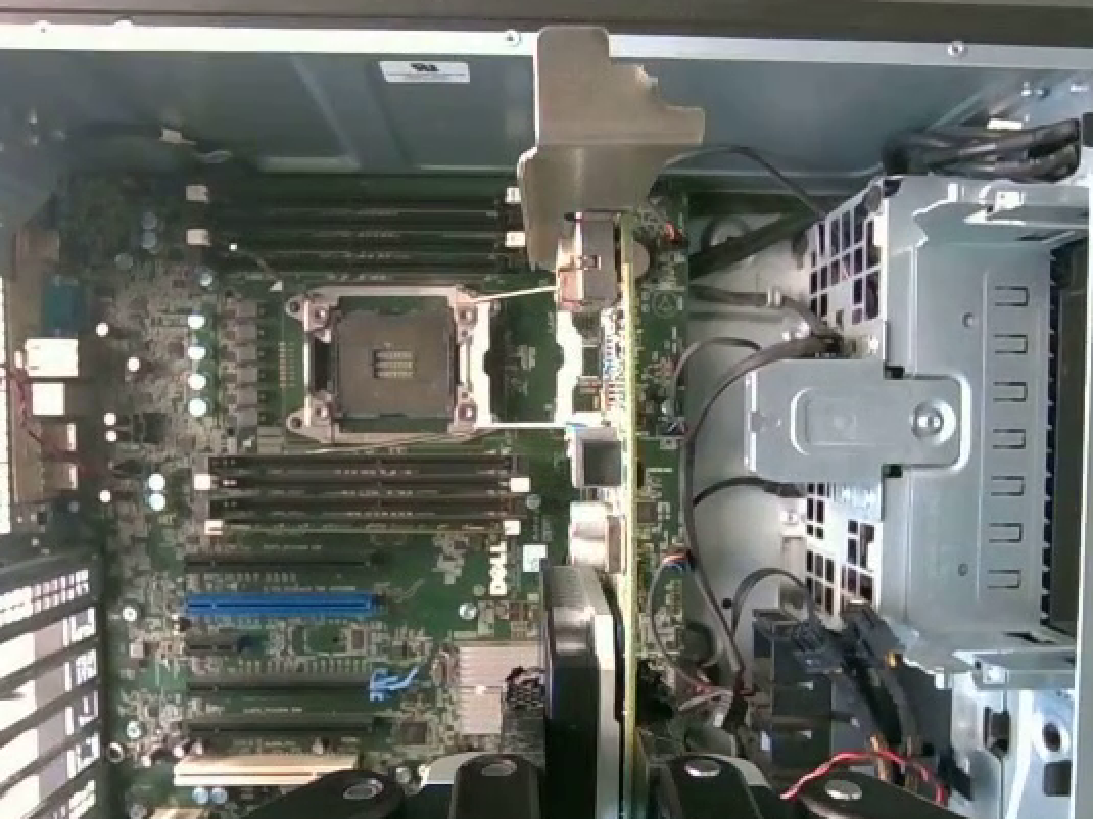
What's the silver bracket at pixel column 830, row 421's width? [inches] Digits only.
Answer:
1.9
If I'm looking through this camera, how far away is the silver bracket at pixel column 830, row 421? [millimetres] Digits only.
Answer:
318
